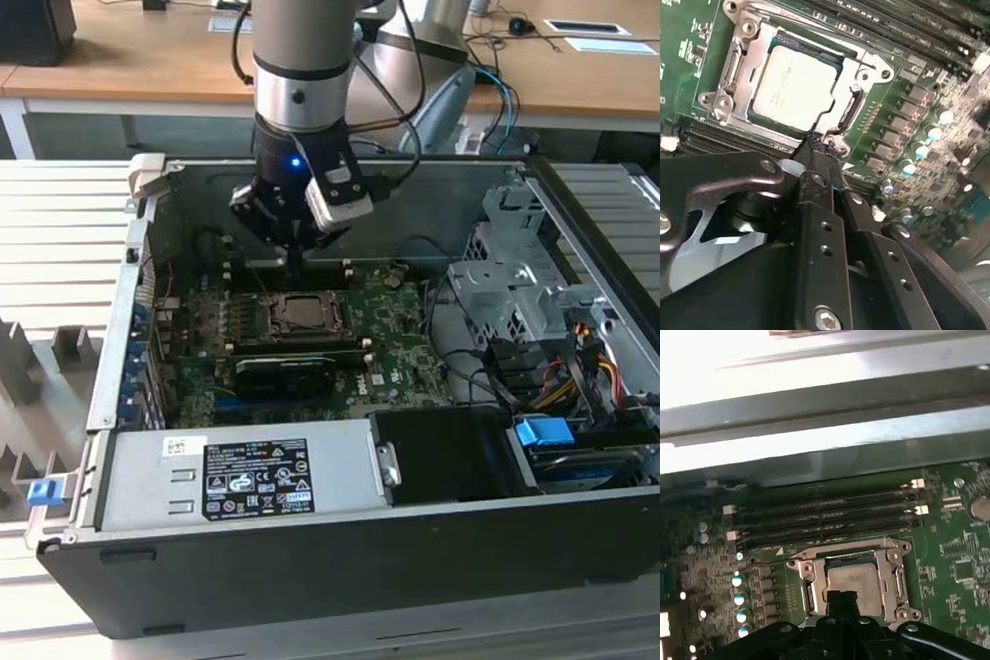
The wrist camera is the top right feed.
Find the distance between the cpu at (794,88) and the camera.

Approximately 8 inches

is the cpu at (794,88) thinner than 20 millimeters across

No

